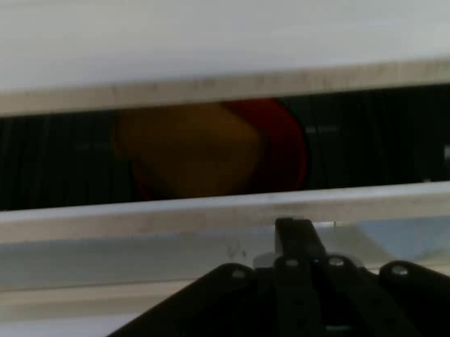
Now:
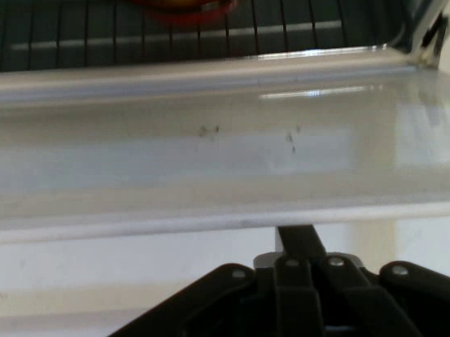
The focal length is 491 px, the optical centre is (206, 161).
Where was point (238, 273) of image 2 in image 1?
on the gripper
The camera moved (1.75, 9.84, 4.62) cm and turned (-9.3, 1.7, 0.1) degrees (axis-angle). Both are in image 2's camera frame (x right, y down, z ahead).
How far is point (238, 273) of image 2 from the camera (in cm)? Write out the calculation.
In image 1: it moves with the camera, so can't triangulate
Depth ≈ 13.0 cm
